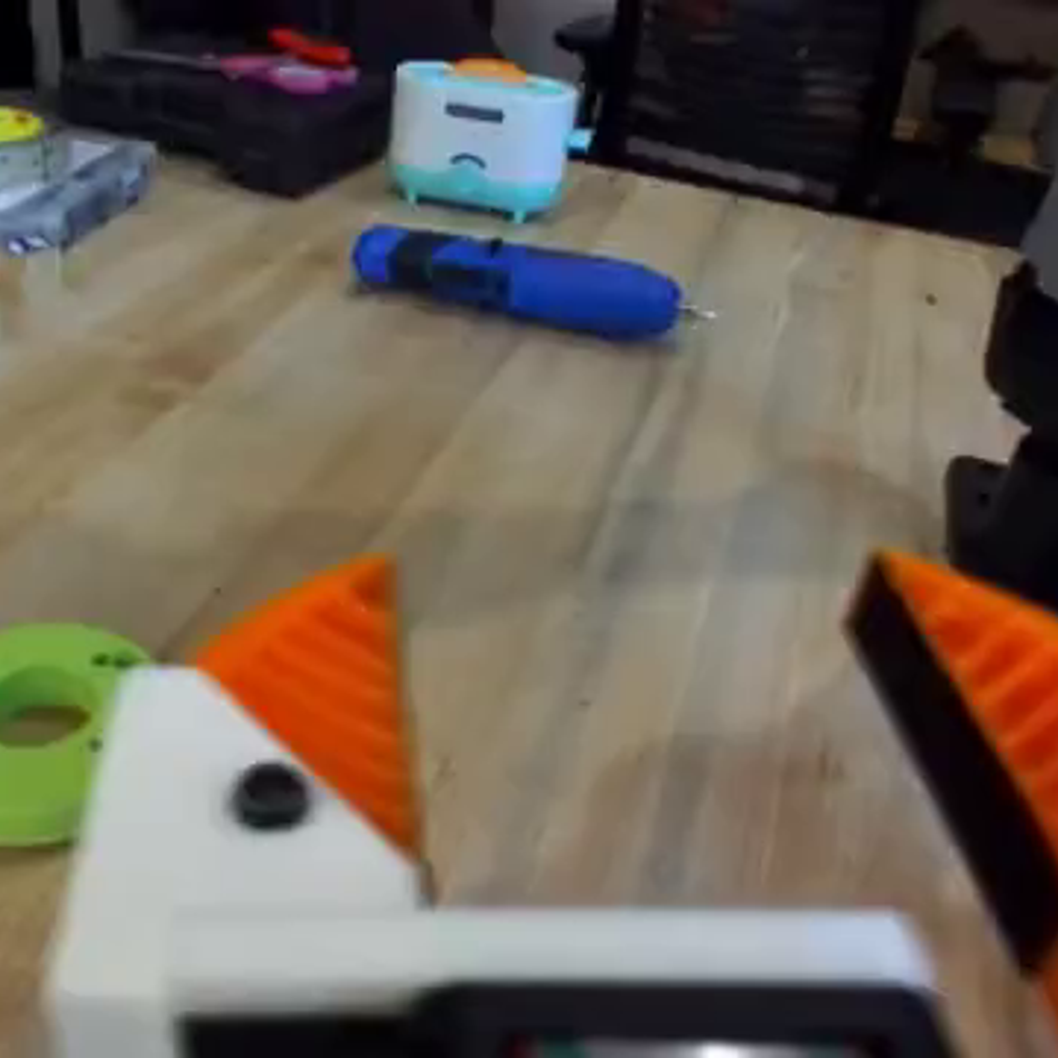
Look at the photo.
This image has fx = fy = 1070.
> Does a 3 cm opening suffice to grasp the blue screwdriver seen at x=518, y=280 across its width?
No.
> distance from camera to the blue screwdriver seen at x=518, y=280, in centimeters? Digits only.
64.9
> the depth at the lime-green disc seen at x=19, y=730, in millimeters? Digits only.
372
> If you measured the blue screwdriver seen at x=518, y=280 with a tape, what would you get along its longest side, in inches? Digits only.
8.2
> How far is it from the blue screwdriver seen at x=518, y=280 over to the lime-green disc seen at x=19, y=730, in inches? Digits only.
16.3
